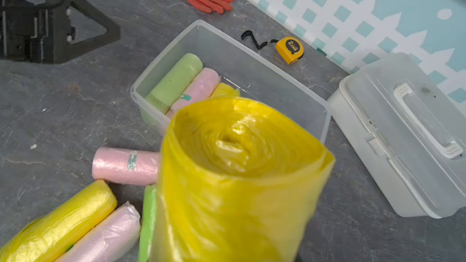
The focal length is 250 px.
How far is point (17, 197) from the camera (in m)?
0.357
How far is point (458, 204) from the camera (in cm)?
39.0
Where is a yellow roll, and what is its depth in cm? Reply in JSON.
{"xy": [52, 234], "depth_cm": 31.4}
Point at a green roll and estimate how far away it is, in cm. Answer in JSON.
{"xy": [178, 78], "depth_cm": 45.1}
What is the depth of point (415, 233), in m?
0.479
